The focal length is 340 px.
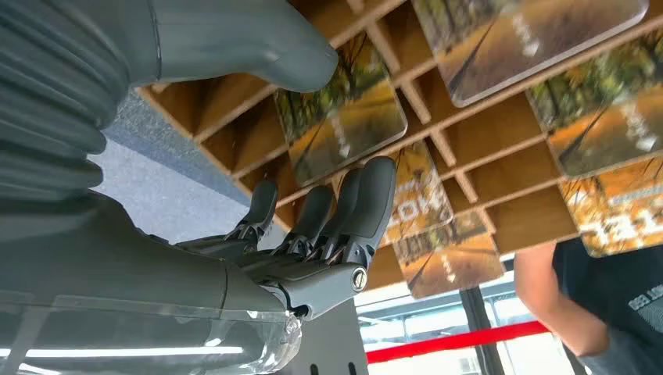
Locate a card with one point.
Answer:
[344, 117]

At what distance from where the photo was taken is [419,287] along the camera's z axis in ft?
0.561

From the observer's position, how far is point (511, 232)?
0.152 metres

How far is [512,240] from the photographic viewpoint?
15.1 cm

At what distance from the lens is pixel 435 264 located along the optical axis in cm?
16.6

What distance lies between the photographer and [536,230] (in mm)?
146

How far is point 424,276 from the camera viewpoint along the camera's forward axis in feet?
0.554

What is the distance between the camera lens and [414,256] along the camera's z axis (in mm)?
171

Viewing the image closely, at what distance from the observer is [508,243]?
151mm
